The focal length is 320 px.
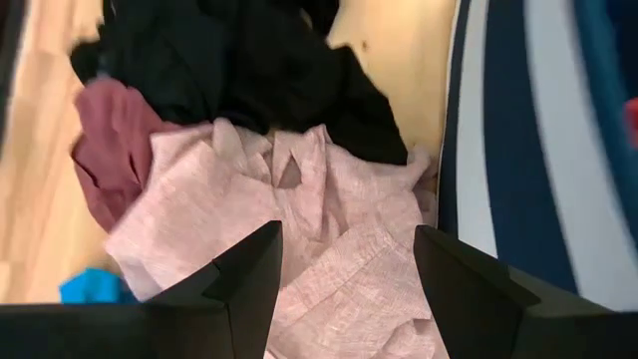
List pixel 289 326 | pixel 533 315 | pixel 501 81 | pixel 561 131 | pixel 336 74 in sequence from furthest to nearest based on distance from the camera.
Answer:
1. pixel 336 74
2. pixel 289 326
3. pixel 501 81
4. pixel 561 131
5. pixel 533 315

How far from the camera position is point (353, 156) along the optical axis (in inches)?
12.42

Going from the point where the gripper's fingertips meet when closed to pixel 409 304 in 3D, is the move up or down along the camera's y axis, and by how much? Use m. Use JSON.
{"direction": "down", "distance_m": 0.076}

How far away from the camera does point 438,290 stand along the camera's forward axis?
3.53 inches

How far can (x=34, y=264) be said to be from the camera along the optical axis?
0.343 metres

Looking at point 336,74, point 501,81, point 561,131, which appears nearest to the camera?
point 561,131

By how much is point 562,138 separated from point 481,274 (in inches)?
4.39

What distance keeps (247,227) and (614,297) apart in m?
0.240

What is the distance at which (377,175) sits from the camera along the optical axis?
0.978ft

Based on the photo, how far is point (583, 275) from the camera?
0.135 m

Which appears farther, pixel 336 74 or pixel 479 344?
pixel 336 74

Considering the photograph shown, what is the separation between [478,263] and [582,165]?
9.5 centimetres

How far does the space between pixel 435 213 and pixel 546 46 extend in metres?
0.200

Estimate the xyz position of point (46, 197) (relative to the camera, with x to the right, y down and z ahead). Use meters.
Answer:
(-0.302, 0.017, 0.352)

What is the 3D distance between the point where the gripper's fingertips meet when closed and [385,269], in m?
0.161

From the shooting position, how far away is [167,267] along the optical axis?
24.2 centimetres

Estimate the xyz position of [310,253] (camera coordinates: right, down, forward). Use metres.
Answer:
(-0.009, 0.064, 0.293)

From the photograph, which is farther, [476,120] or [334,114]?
[334,114]

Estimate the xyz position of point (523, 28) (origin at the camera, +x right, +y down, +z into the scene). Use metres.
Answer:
(0.109, -0.083, 0.172)

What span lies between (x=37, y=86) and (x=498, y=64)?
47.1cm

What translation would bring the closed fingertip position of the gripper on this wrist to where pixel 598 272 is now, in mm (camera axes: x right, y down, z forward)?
(101, 18, 19)

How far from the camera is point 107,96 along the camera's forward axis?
29.6 cm

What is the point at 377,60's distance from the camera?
1.256 ft

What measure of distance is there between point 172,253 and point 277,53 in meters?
0.207

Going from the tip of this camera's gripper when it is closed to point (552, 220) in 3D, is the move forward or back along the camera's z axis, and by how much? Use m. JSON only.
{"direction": "forward", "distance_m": 0.044}

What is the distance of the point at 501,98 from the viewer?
19.8 centimetres

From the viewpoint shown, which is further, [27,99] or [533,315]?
[27,99]
